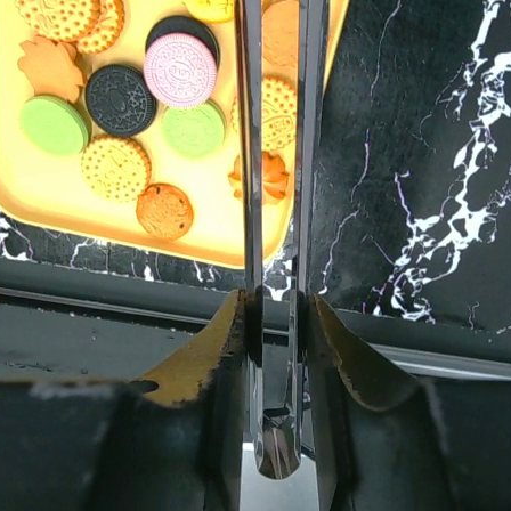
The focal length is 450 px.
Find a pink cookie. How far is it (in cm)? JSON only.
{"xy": [179, 69], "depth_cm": 27.6}
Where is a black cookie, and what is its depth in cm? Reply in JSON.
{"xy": [121, 103], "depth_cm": 28.9}
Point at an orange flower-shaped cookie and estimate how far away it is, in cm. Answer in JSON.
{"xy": [53, 72], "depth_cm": 27.7}
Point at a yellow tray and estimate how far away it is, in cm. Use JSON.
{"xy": [37, 186], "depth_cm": 32.5}
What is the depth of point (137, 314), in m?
0.387
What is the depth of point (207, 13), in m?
0.264
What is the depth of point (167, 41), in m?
0.269
